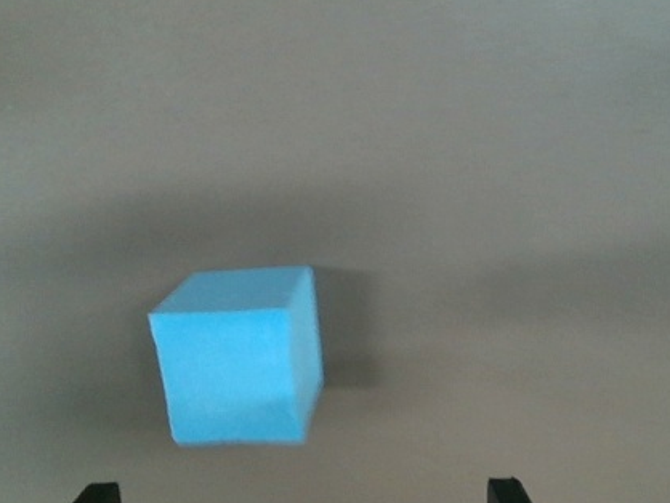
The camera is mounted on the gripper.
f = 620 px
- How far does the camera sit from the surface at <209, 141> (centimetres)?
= 28.6
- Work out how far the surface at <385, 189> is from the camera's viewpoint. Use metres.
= 0.282
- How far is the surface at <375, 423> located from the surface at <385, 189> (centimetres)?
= 12.0
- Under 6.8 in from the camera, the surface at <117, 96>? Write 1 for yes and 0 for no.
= 0
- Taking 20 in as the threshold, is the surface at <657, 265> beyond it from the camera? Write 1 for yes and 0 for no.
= 0
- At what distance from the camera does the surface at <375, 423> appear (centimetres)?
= 31.4
